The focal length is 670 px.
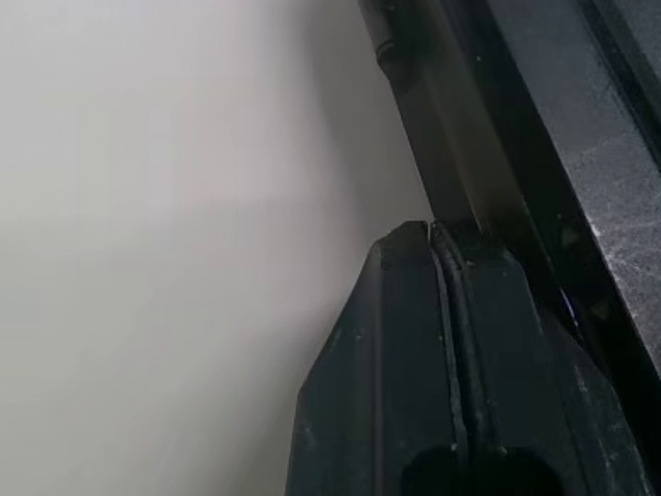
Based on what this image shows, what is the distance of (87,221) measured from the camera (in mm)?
104

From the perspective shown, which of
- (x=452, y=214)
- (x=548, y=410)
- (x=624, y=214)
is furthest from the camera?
(x=452, y=214)

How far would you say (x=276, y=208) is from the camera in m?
0.110

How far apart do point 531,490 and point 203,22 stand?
4.06 inches

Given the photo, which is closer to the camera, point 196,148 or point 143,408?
point 143,408

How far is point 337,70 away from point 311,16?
0.047ft

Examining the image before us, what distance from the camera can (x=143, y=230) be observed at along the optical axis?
0.344 ft

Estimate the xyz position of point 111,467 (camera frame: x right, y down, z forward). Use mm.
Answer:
(-28, 28, 89)

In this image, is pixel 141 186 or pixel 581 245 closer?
pixel 581 245

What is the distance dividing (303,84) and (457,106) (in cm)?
3.8

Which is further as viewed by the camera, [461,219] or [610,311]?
[461,219]

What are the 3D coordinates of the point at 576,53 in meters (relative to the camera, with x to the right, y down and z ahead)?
(0.035, -0.028, 0.091)

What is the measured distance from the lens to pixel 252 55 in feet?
0.410

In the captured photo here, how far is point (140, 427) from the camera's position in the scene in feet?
0.300

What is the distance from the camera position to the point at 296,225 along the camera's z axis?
0.359ft

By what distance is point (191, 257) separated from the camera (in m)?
0.104

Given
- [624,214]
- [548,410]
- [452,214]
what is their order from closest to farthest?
1. [548,410]
2. [624,214]
3. [452,214]

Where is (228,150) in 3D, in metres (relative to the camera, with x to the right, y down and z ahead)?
(-0.017, -0.017, 0.114)

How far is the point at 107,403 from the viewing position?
0.303 ft

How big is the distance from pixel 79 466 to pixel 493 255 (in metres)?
0.059

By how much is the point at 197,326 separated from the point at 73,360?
1.7 cm

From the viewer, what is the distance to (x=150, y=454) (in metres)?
0.090
